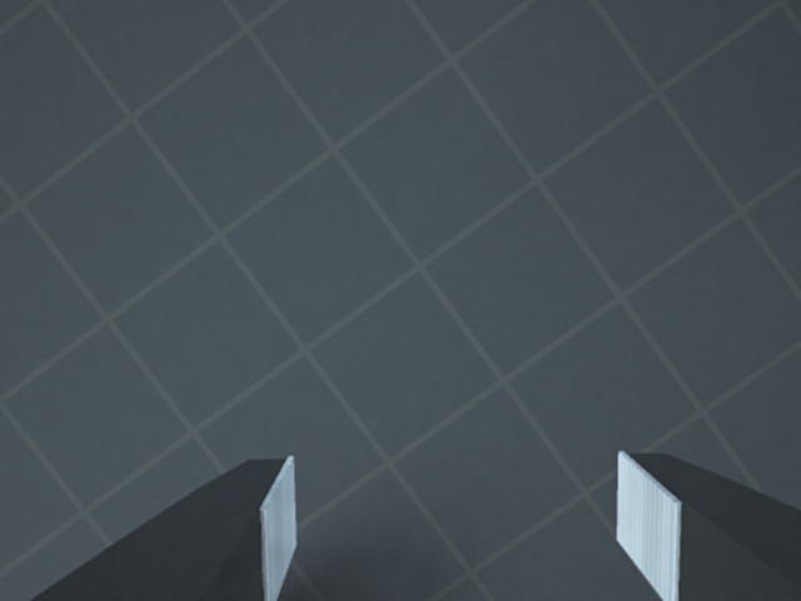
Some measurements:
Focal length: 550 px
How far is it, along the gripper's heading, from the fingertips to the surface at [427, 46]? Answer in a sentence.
The along-axis distance from the fingertips to the surface at [427, 46] works out to 8.5 cm.

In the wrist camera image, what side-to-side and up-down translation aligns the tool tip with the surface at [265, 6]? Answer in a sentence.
To line the gripper up with the surface at [265, 6], it should move 5.4 cm to the left and 12.7 cm up.

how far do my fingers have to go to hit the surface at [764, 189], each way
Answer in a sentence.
Reaching the surface at [764, 189] means the fingers travel 10.9 cm to the right, 6.7 cm up and 8.2 cm forward.

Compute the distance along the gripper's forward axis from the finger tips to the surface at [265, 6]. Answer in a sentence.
Projected onto the approach axis, the distance from the fingertips to the surface at [265, 6] comes to 8.6 cm.

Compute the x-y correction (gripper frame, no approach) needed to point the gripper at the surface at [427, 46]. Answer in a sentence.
The horizontal and vertical correction to target the surface at [427, 46] is 0.2 cm to the left and 11.4 cm up.

